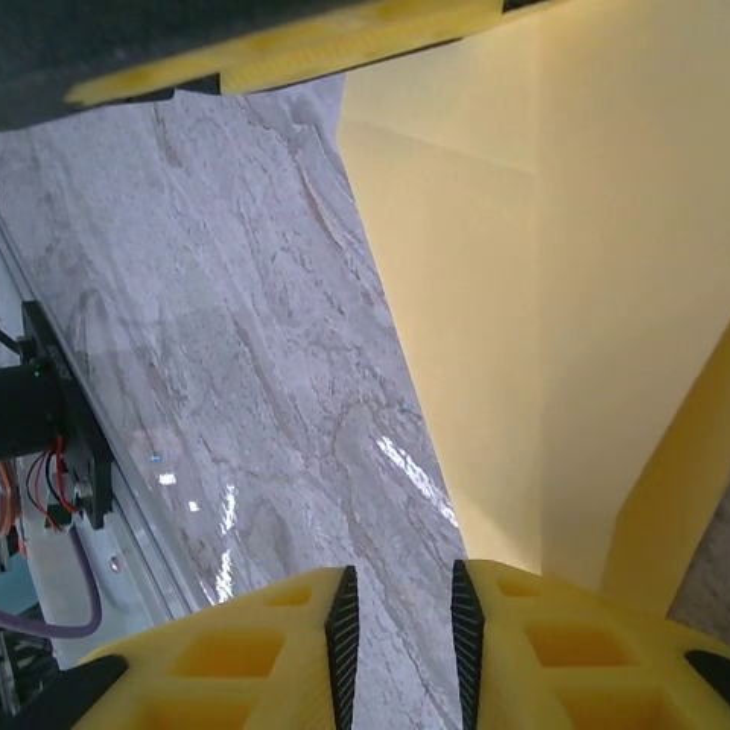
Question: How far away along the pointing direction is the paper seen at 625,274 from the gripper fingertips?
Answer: Approx. 0.9 cm.

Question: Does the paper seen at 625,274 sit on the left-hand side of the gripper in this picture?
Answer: No.

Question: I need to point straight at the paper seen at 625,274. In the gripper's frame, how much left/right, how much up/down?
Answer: Right 3.0 cm and up 4.8 cm.

